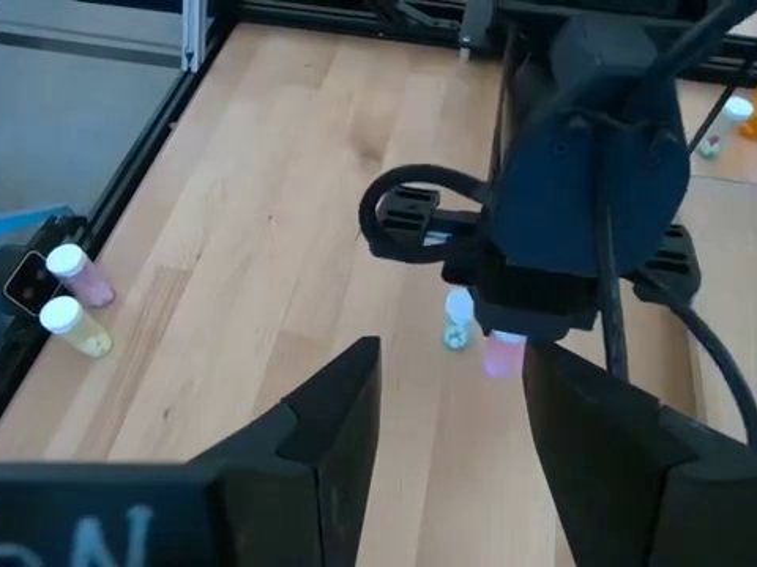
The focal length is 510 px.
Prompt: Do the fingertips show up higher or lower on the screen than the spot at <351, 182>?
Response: lower

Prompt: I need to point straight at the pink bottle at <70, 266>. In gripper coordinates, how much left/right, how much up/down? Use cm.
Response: 26.9 centimeters to the left and 7.5 centimeters down

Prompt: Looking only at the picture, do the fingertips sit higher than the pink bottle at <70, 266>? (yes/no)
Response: no

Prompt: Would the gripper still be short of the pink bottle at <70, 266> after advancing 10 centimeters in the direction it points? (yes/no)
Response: yes

